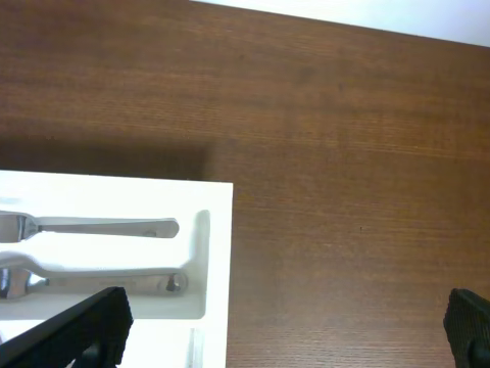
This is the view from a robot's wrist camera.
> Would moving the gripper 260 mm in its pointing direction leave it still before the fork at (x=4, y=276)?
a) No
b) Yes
a
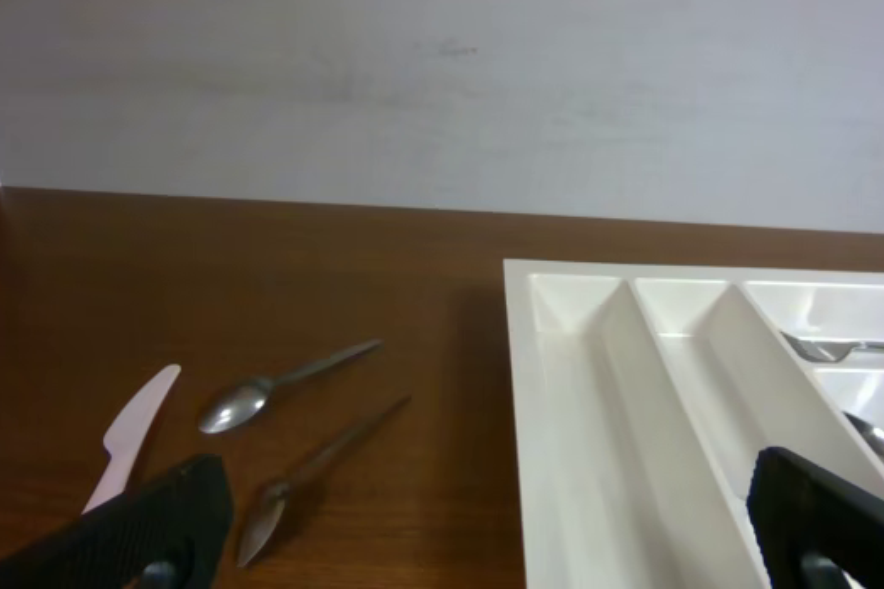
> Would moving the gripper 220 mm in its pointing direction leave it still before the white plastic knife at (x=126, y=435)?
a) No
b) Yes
a
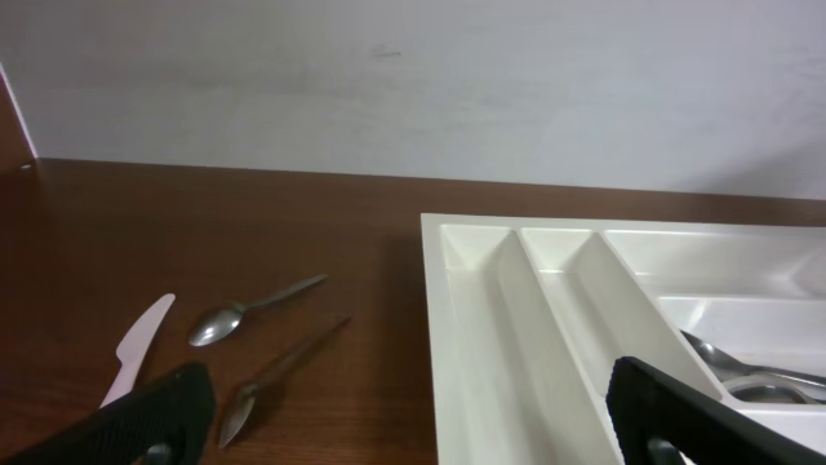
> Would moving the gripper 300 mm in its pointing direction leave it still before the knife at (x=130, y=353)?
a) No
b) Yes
a
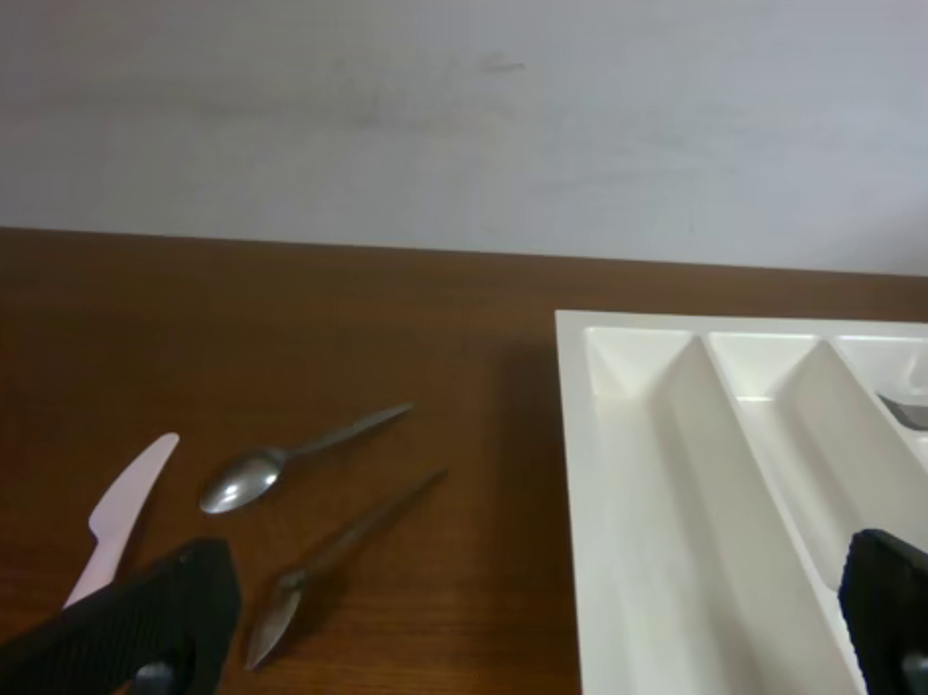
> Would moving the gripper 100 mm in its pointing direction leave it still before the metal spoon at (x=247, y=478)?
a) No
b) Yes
b
